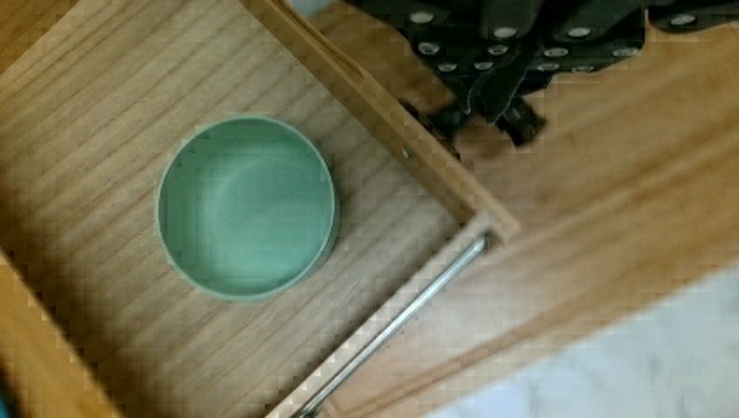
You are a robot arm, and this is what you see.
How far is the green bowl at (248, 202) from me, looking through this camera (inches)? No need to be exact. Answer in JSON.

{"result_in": 15}

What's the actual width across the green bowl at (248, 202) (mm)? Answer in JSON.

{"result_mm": 116}

